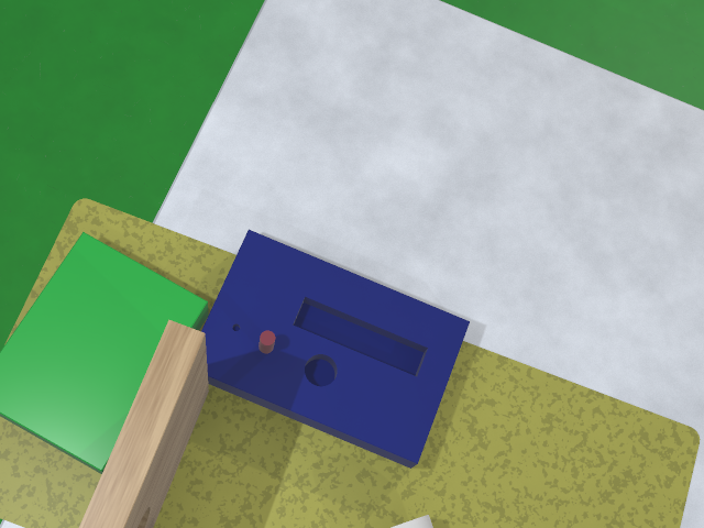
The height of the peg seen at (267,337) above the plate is 2.4 centimetres.
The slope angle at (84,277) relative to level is 0 deg.
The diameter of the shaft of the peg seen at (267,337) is 1.0 centimetres.
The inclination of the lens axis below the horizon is 71 deg.
